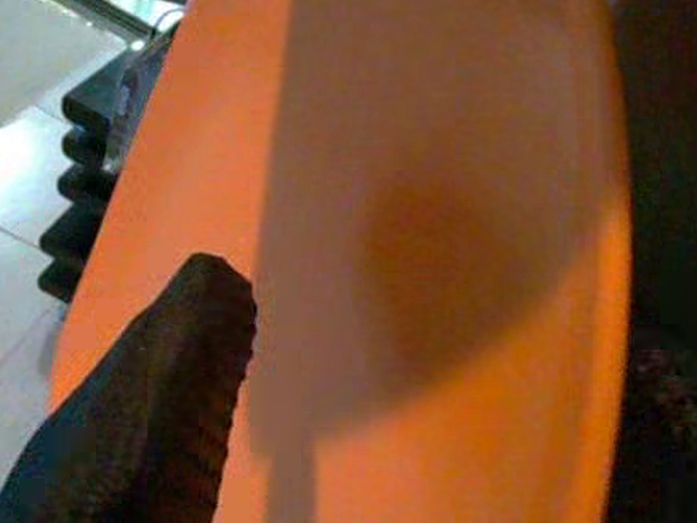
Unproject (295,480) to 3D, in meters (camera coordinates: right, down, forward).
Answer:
(-0.010, 0.041, 0.121)

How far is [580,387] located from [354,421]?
63 mm

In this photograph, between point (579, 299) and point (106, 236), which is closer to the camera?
point (579, 299)

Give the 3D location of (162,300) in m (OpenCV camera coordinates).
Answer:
(-0.026, 0.005, 0.088)

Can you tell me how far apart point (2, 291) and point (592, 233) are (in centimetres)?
103.0

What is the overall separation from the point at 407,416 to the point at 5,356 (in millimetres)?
935

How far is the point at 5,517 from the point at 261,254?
115mm

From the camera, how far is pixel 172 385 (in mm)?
71

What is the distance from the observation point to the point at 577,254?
2.39 inches

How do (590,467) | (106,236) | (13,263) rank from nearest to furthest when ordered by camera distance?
(590,467) → (106,236) → (13,263)

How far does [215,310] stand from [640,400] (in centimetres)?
5.4

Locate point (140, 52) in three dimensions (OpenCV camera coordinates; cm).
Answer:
(-17.1, -17.2, 51.5)

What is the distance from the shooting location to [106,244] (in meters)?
0.26

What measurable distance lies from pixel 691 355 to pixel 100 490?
0.06 m

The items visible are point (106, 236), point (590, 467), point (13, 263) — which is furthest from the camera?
point (13, 263)

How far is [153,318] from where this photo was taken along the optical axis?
0.08 m

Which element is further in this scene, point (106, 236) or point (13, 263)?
point (13, 263)

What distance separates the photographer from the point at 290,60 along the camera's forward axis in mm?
184

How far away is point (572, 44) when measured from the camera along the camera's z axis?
0.06m

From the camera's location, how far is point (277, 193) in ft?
0.58

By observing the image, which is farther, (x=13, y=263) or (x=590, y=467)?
(x=13, y=263)

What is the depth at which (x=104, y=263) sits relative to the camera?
250 mm

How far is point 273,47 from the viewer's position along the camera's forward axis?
0.638 ft
